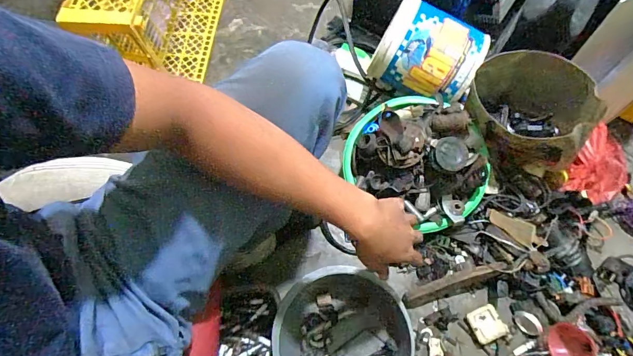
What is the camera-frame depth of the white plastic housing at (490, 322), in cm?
70.4
